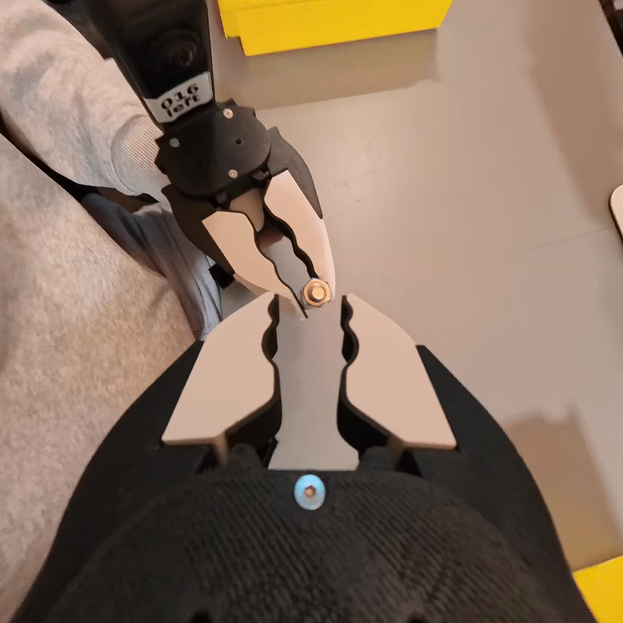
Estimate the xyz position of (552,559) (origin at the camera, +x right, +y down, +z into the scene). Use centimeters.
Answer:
(4.2, 4.4, 4.6)

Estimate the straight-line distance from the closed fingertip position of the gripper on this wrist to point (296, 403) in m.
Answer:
0.161

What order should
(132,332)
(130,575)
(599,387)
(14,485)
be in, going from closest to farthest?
(130,575)
(14,485)
(132,332)
(599,387)

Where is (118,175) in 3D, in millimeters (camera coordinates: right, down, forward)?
(-179, -126, 242)

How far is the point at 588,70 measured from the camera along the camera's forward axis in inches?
14.05

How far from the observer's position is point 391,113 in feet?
1.093

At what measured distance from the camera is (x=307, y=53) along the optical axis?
0.343 meters

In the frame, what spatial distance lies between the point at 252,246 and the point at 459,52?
430 mm

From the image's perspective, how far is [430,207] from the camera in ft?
1.029

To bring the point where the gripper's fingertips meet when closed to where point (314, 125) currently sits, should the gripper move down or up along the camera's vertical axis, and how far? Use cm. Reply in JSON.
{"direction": "up", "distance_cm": 22.5}

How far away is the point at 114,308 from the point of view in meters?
0.255

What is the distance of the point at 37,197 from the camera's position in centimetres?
23.8

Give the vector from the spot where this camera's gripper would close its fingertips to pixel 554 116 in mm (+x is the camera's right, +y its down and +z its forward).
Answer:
(319, -248, 197)

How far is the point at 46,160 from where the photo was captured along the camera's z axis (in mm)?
246

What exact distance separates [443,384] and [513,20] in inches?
22.49

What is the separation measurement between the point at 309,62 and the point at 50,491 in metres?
0.498

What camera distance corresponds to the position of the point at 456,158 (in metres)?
0.326

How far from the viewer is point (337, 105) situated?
0.332 metres

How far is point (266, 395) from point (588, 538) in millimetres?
397

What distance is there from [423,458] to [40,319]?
29.5cm

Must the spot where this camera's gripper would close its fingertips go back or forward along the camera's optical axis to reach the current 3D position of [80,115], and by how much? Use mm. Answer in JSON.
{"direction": "forward", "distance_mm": 71}

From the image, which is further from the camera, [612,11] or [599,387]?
[612,11]

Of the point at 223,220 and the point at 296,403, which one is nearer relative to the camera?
the point at 223,220

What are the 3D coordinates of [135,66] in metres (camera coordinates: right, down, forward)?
(-0.075, -0.105, 0.112)

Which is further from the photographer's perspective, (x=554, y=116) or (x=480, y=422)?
(x=554, y=116)

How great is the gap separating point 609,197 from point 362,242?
0.318 m

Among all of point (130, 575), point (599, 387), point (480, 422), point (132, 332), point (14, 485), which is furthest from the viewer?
point (599, 387)
